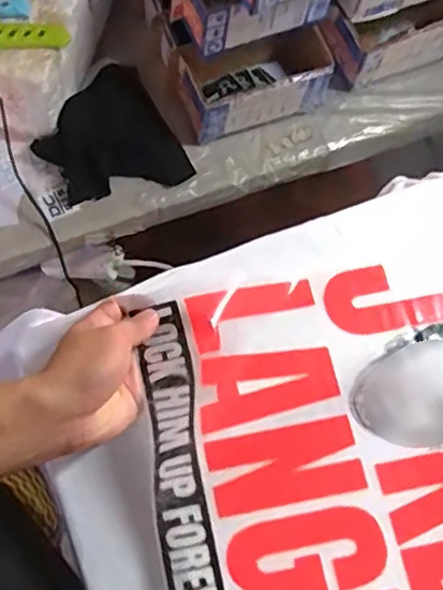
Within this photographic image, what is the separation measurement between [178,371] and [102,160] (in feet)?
1.087

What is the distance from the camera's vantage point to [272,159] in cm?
74.3

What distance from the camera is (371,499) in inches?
19.79

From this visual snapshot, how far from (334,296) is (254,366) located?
94mm

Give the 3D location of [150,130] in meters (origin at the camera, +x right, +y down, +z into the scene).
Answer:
(-0.085, -0.192, 0.735)

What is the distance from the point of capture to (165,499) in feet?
1.589

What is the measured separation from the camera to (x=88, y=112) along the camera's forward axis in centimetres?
73.3

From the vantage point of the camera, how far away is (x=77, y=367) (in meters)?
0.433

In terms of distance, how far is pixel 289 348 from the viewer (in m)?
0.537

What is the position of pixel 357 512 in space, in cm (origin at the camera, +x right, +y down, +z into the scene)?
(10.1, 16.5, 50.0)

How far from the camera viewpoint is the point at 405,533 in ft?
1.631

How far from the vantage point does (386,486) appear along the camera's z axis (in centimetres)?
50.6

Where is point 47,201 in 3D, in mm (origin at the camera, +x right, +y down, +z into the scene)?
(-198, -106, 702)

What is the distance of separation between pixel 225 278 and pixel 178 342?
7.3cm

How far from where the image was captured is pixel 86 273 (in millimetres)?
792
